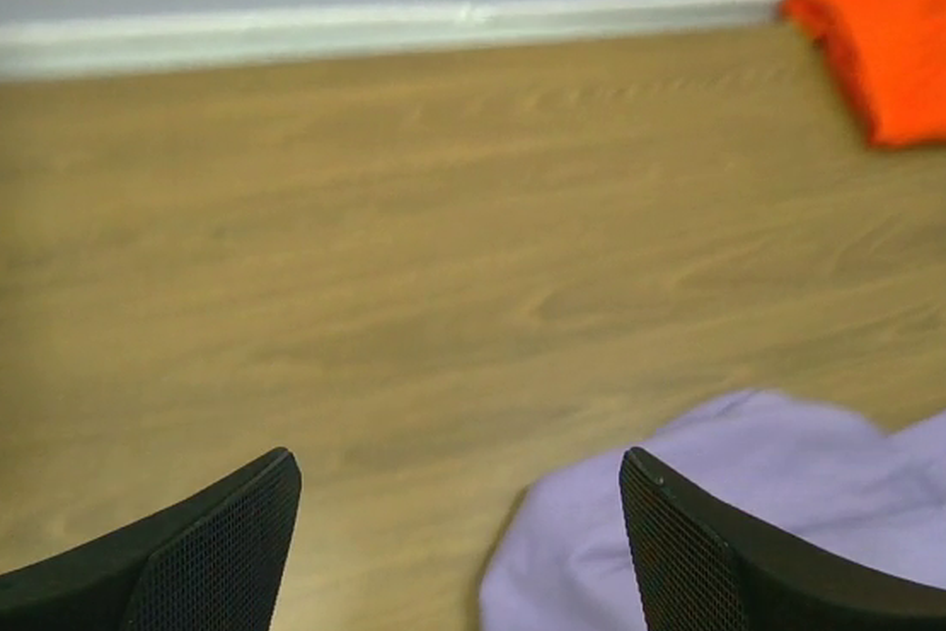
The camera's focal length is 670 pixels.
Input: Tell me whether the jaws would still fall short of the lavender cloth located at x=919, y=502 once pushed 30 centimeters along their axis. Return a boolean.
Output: false
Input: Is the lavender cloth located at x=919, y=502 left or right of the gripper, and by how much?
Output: 30.3 centimeters right
